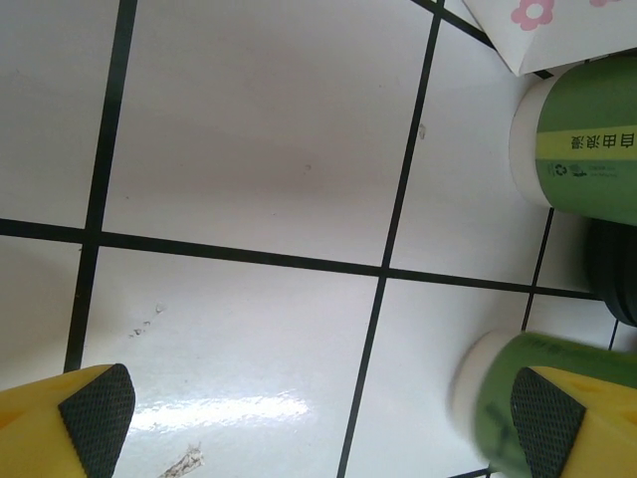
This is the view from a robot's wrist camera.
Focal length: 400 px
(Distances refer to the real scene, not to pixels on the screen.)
The point at (220, 280) and the point at (60, 402): distance?

2.2 in

which is nearer, the point at (621, 233) or the point at (404, 99)

The point at (404, 99)

closer to camera: the point at (220, 280) or the point at (60, 402)?

The point at (60, 402)

What distance separates the point at (306, 463) from the camera?

5.9 in

Give me the range from the camera to the point at (384, 341).

6.2 in

Camera-to-point at (188, 210) range?

4.5 in

